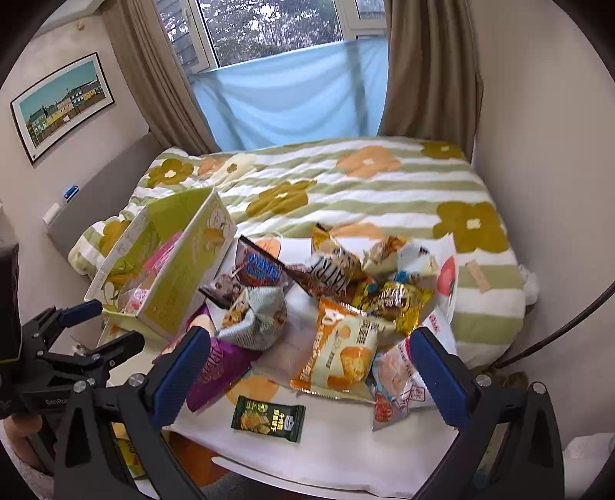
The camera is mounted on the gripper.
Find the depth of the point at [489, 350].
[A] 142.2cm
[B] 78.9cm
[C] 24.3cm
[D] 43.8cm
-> D
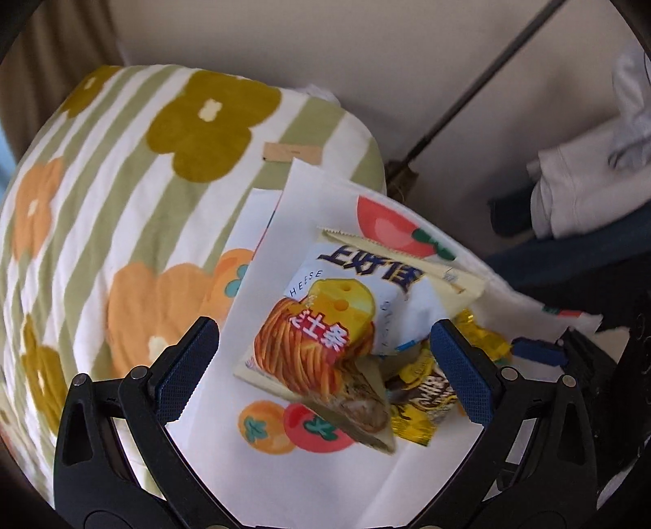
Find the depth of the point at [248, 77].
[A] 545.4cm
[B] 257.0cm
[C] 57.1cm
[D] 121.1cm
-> C
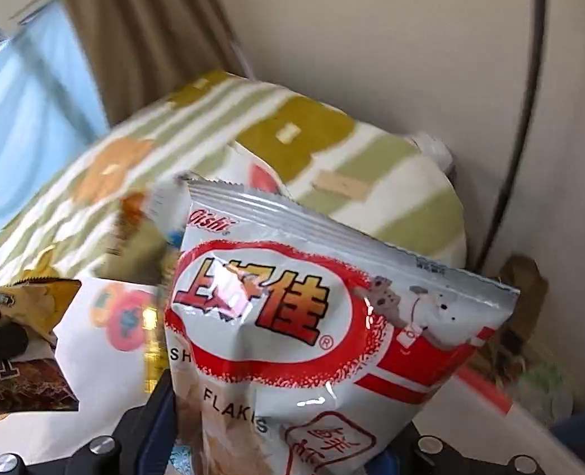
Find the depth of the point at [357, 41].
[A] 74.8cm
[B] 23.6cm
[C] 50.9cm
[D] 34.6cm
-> A
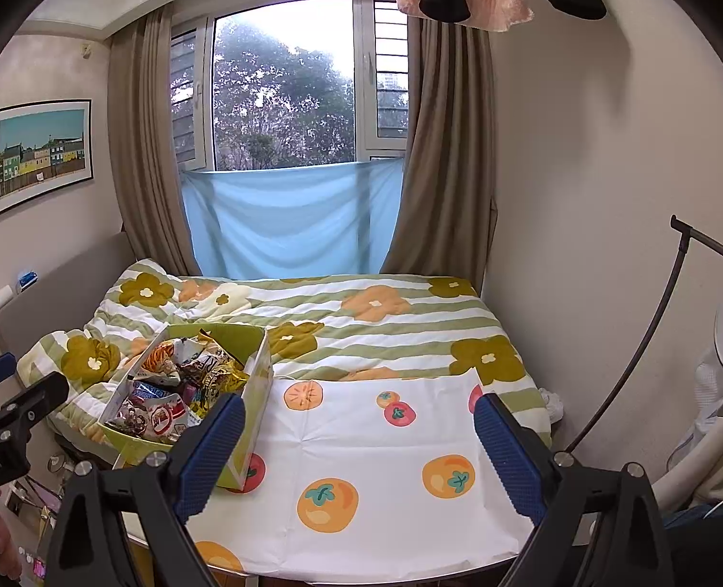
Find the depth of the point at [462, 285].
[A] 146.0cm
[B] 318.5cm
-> A
